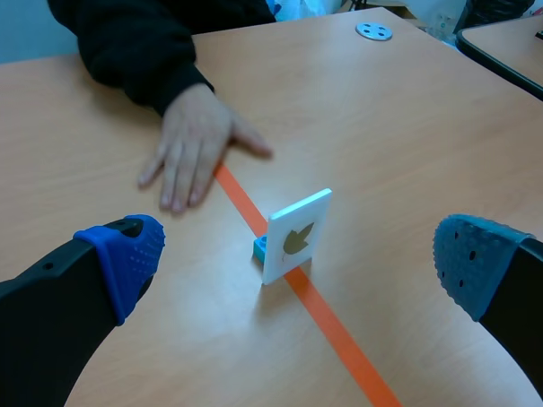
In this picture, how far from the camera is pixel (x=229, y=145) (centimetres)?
Roughly 42.9cm from the viewpoint.
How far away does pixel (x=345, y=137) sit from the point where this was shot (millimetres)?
Maybe 464mm.
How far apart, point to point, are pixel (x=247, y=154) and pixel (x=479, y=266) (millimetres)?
353mm
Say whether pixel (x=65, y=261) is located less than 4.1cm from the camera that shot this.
no
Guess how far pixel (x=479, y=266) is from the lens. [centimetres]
Estimated at 8.6cm.
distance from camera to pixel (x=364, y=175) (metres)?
I'd say 0.422m.
